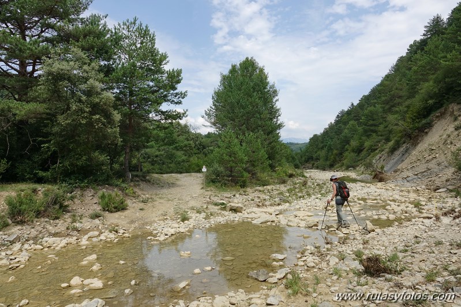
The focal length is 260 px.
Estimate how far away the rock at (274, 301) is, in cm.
537.1
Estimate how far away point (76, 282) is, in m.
6.828
